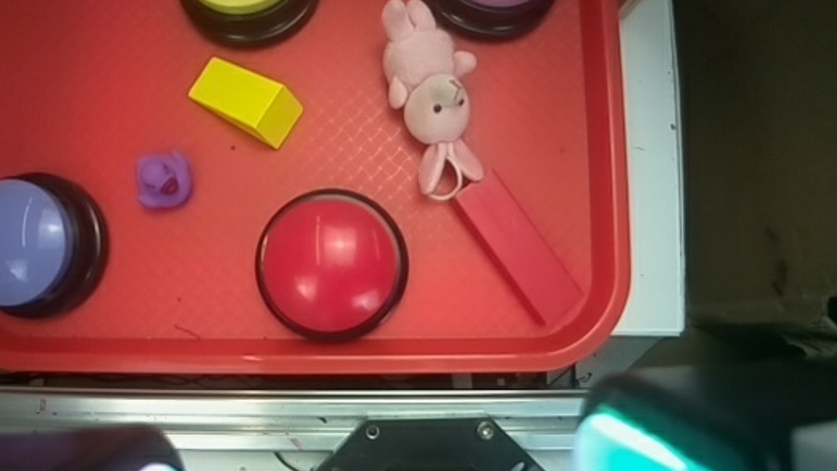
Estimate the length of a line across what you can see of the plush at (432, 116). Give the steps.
Actual size: about 10.5 cm
Endpoints: (426, 5), (437, 198)
Apparent size = sqrt((437 - 426)^2 + (198 - 5)^2) = 193 px
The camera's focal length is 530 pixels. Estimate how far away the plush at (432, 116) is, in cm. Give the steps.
Distance from the camera = focal length * actual size / apparent size = 530 * 10.5 / 193 = 28.8 cm
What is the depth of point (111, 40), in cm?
30.4
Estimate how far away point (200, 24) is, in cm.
29.9
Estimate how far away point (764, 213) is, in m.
0.30
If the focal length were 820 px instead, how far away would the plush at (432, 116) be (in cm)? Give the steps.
Distance from the camera = focal length * actual size / apparent size = 820 * 10.5 / 193 = 44.6 cm
